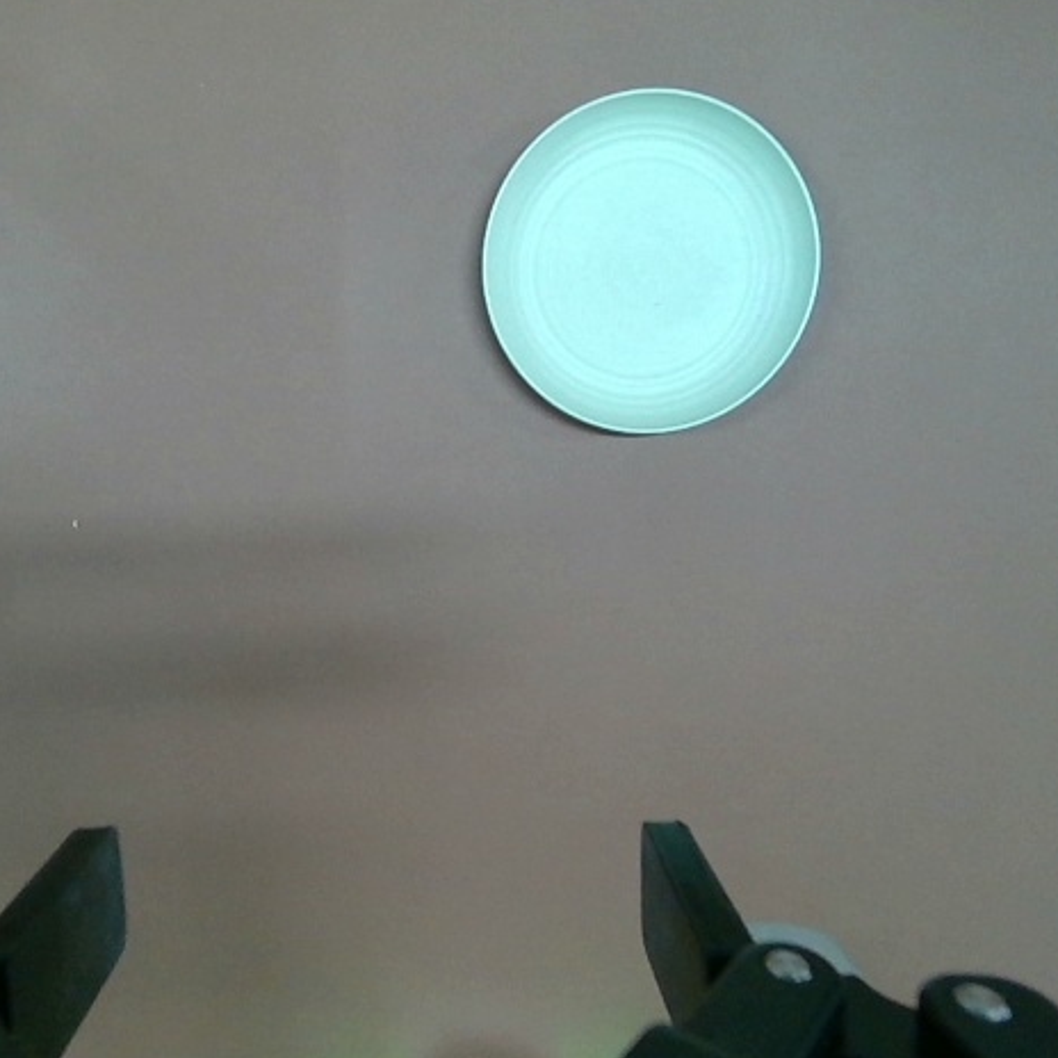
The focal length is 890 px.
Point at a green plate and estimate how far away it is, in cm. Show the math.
Position in the image: (653, 258)
Edge pixels: (650, 90), (650, 434)
Size in pixels = 434 - 90 = 344 px
True size: about 22.8 cm
Distance from the camera = focal length * true size / size in pixels = 890 * 22.8 / 344 = 59.0 cm
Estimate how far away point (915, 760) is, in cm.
64.9
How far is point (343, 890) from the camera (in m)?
0.684
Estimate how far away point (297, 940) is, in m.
0.692
